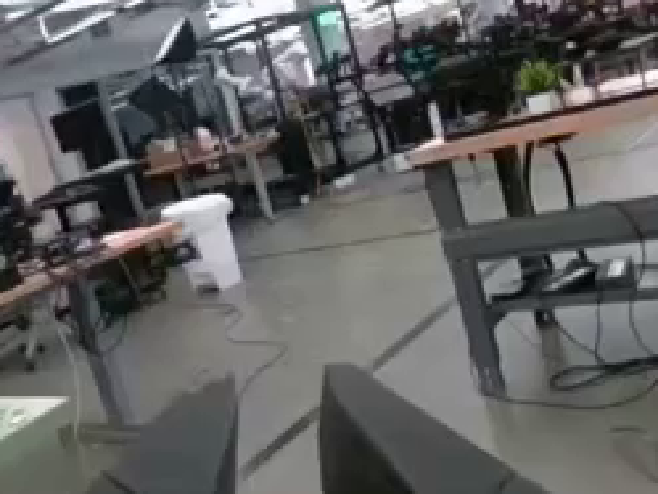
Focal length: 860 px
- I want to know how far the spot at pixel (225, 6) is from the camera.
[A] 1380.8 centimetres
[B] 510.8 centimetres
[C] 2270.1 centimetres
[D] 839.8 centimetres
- [B] 510.8 centimetres
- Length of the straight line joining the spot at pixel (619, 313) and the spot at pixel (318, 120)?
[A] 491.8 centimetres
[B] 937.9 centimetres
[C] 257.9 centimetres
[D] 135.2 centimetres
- [C] 257.9 centimetres
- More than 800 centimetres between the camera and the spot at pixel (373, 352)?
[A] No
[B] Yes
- [A] No
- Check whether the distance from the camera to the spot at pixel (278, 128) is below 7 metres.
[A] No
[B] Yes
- [B] Yes
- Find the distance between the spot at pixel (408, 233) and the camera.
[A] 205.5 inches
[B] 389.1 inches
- [A] 205.5 inches
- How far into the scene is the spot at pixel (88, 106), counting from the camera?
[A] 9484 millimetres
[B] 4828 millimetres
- [B] 4828 millimetres
